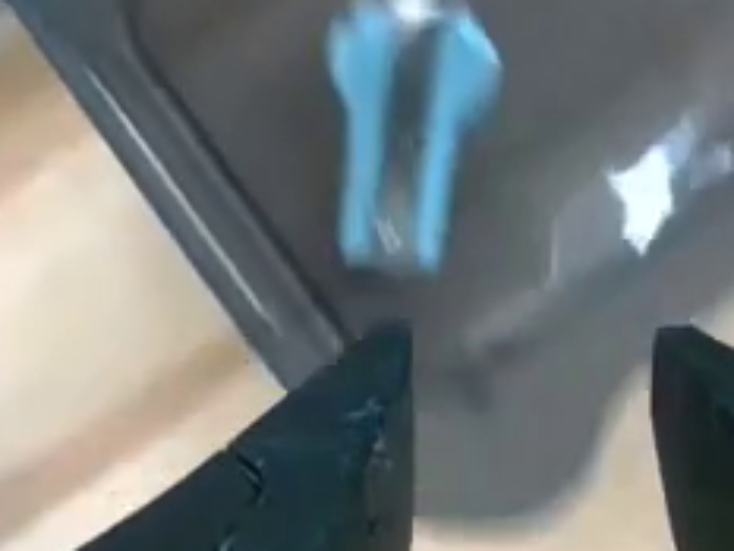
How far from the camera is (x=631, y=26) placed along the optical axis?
22.8 centimetres

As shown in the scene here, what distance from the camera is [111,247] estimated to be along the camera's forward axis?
22.1 centimetres

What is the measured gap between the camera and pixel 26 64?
0.729ft

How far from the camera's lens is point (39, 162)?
8.72 inches

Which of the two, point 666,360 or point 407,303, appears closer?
point 666,360

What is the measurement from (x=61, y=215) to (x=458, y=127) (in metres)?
0.086

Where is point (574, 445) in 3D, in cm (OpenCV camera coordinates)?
(4.6, 3.7, 22.4)

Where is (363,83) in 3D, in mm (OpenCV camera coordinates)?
(0, -38, 203)

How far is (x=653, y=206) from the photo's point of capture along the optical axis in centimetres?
22.6

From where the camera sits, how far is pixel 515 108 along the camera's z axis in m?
0.226

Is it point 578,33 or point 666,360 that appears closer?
point 666,360

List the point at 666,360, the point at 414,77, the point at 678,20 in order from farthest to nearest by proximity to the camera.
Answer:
1. the point at 678,20
2. the point at 414,77
3. the point at 666,360

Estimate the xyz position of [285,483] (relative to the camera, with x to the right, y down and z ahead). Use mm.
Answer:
(-5, 14, 72)

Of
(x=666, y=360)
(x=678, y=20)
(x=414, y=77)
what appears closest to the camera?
(x=666, y=360)

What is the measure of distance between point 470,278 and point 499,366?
0.066 ft

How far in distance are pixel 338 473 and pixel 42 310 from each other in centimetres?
16.2

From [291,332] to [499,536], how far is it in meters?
0.063

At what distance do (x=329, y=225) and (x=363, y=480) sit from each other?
0.153 m

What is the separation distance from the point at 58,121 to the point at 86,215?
0.021 metres

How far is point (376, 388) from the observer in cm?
8.8

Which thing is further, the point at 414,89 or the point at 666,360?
the point at 414,89

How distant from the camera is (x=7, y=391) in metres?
0.220

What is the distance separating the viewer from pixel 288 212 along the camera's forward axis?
0.730 feet
